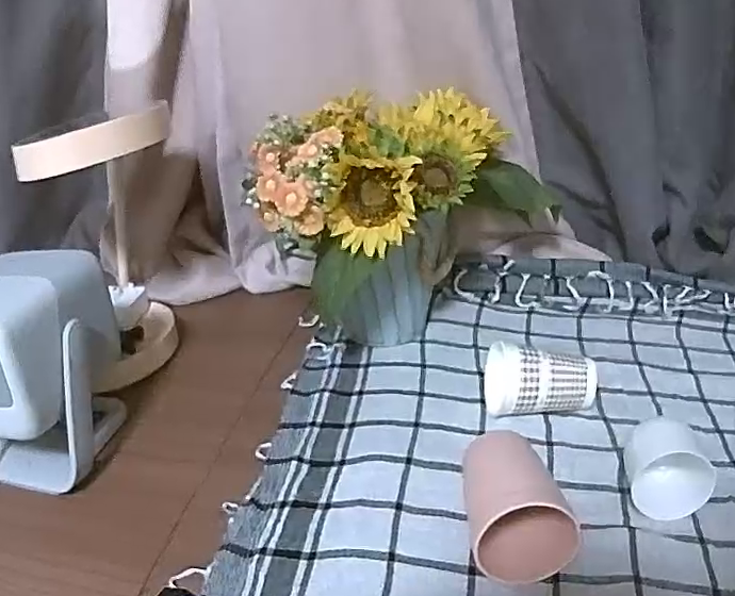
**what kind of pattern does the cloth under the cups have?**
it has a checked pattern of dark lines on a pale background.

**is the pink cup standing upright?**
no, the pink cup is lying on its side.

**Of the lamp at pixel 115,216 and the spot at pixel 387,216, is the latter farther from the camera? Answer in JSON.**
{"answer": false}

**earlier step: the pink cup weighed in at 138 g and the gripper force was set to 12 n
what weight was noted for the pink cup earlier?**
the pink cup was noted at 138 g.

**Determine whether the patterned paper cup at pixel 539,378 or the white cup at pixel 666,467 is closer to the camera. Answer in JSON.**
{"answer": "white cup"}

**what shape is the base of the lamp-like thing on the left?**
round, like a disc

